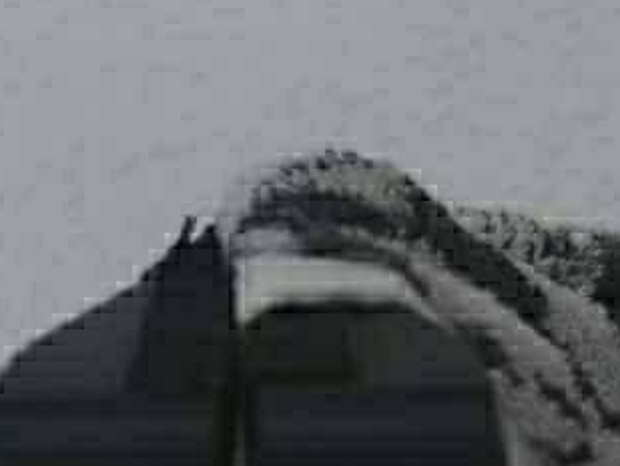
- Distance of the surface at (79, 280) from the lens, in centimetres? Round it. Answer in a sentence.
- Seen from the camera, the surface at (79, 280) lies at a depth of 36 cm.
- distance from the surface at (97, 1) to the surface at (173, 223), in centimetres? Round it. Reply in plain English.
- Straight-line distance, the surface at (97, 1) to the surface at (173, 223): 13 cm.
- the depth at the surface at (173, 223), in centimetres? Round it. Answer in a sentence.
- In camera coordinates, the surface at (173, 223) has a depth of 37 cm.
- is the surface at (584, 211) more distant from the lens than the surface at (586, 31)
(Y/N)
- N
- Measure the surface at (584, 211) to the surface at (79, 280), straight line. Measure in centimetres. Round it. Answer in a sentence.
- The Euclidean distance from the surface at (584, 211) to the surface at (79, 280) measures 14 cm.
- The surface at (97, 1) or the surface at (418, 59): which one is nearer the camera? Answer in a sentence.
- From the camera's viewpoint, the closer of the surface at (97, 1) and the surface at (418, 59) is the surface at (418, 59).
